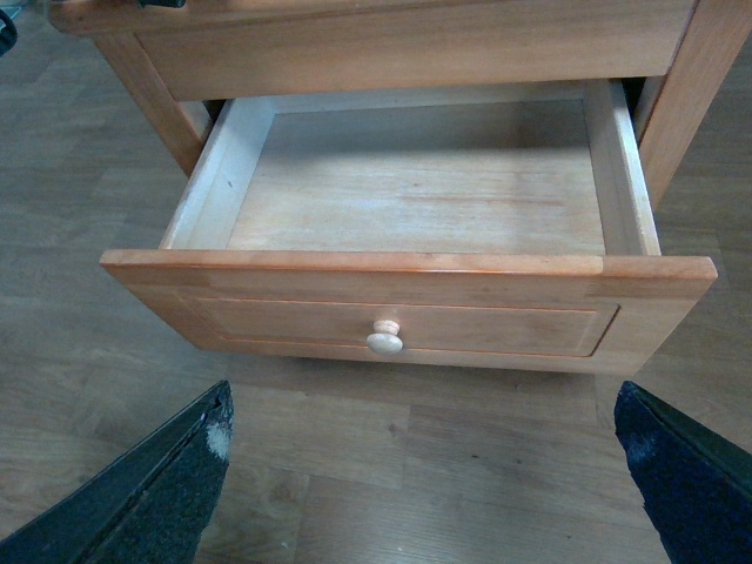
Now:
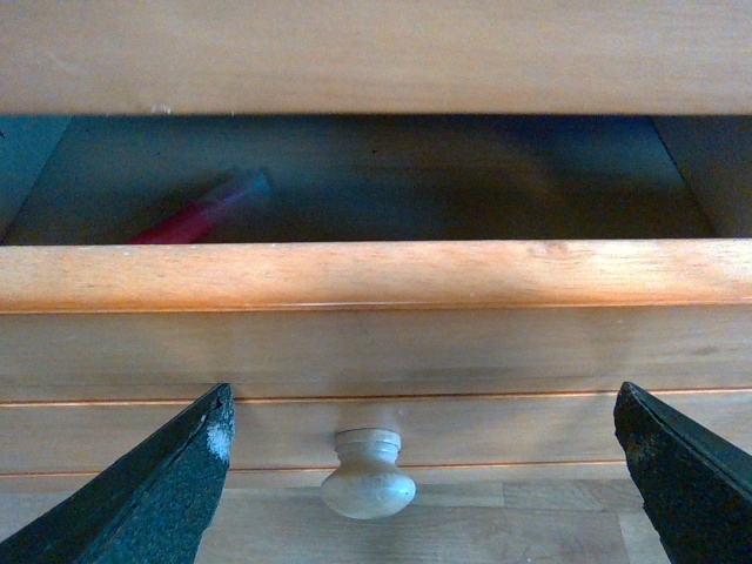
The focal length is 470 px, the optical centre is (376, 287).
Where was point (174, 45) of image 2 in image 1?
[353, 73]
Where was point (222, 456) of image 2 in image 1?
on the gripper
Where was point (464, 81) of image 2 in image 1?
[424, 78]
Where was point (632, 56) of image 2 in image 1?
[466, 70]
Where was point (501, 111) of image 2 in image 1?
[436, 85]
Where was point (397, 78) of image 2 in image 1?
[407, 78]
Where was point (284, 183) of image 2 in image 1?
[381, 121]
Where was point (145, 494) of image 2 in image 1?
on the gripper
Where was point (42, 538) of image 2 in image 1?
on the gripper
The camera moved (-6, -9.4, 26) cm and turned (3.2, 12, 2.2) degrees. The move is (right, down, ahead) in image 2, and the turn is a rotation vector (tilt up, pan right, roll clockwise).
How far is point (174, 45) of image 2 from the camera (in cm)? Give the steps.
In image 1: (353, 73)
Lens distortion: small
With the camera's turn undone = (353, 73) rotated by (-3.2, -12, -2.2) degrees = (246, 100)
Shift in x = 246 - 174 = 72 px
Pixels from centre = 246 - 376 = -130 px
Depth = (focal length * move right - pixels from centre * move ahead) / shift = (470 * (-6) - (-130) * 26) / 72 = (-2820 - (-3380)) / 72 = 560 / 72 = 7.8 cm
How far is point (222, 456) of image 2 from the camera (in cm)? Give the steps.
In image 1: it moves with the camera, so can't triangulate
Depth: about 8.8 cm
